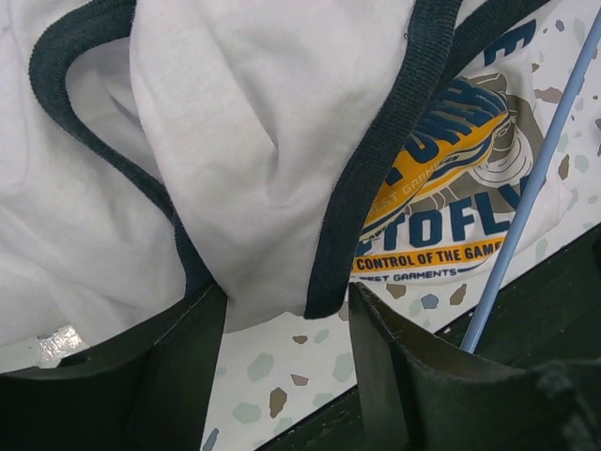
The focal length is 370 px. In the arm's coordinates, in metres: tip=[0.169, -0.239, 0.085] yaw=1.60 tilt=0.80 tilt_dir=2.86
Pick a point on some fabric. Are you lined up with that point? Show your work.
Fabric: pixel (226, 113)
Going straight down, the gripper lands at: (286, 288)
Gap right in the image ≈ -0.026 m
Gap up in the image ≈ 0.062 m
Image right, in the arm's axes = (cos(yaw), sin(yaw)) = (cos(1.60), sin(1.60)) = (-0.029, 1.000)
Image up, in the arm's axes = (-sin(yaw), cos(yaw)) = (-1.000, -0.029)
Move = gap right × image right + gap up × image up = -0.026 × (-0.029, 1.000) + 0.062 × (-1.000, -0.029) = (-0.061, -0.028) m
New position = tip + move = (0.169, -0.239) + (-0.061, -0.028) = (0.108, -0.267) m
Distance to move = √((-0.061)² + (-0.028)²) = 0.067 m
Lined up (within 0.02 m)? 0.067 ≥ 0.02, so no
